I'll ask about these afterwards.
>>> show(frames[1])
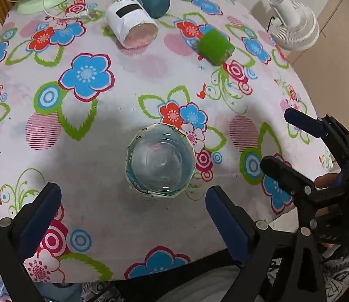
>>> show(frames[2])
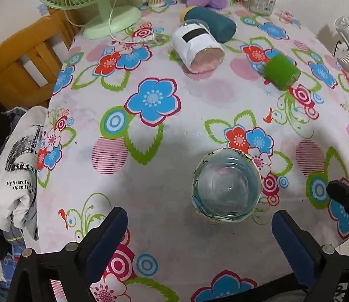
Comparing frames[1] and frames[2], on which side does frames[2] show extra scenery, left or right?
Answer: left
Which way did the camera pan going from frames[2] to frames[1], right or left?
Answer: right
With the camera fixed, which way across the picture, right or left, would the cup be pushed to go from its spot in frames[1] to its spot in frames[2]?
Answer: right
